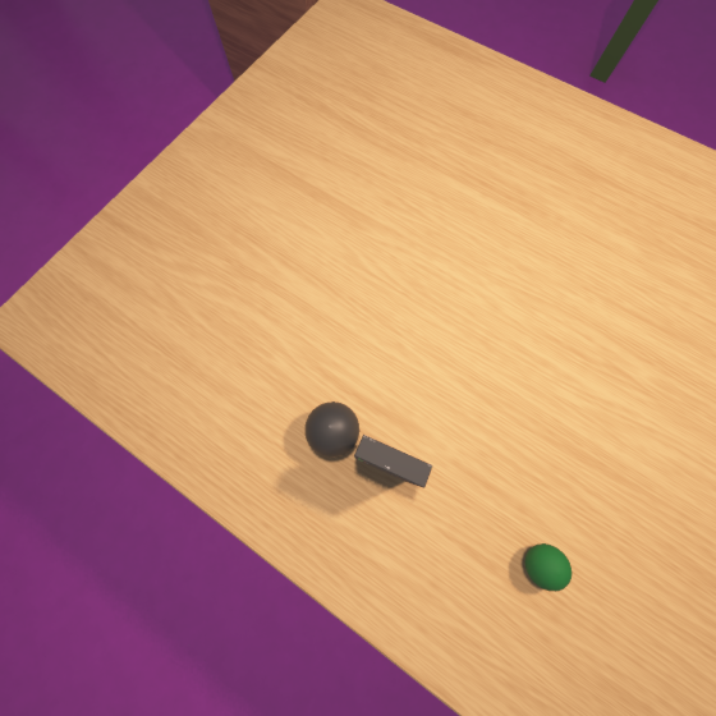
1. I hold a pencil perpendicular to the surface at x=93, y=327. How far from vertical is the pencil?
around 0 deg
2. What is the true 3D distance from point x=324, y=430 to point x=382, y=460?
around 86 mm
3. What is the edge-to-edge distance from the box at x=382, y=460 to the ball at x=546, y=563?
around 131 mm
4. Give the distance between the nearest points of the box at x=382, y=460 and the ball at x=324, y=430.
around 5 mm
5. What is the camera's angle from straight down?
around 16 deg
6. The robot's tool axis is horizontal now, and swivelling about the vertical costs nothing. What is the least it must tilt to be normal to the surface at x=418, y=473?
around 90 deg
